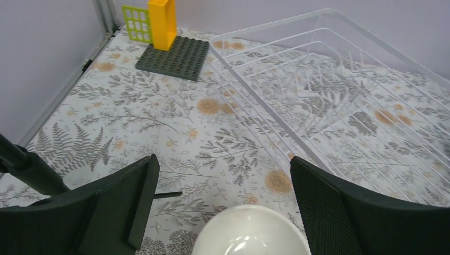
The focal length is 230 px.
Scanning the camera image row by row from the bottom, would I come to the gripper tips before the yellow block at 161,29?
Yes
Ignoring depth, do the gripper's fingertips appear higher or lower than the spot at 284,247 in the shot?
Higher
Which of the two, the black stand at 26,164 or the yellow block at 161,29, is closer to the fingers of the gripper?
The black stand
